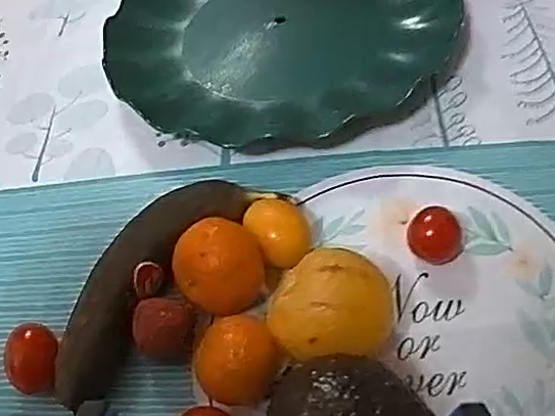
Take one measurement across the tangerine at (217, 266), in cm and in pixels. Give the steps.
Real size ≈ 4.3 cm
Opposite edges: (172, 266), (264, 266)
Size in pixels = 264 − 172 = 92 px
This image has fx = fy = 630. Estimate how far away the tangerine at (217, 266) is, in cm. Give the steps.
Distance = focal length × real size ÷ size in pixels = 630 × 4.3 ÷ 92 = 29.4 cm
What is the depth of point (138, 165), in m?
0.372
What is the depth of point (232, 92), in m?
0.385
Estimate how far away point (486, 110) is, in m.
0.353
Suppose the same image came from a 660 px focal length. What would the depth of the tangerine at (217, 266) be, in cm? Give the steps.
Distance = focal length × real size ÷ size in pixels = 660 × 4.3 ÷ 92 = 30.8 cm
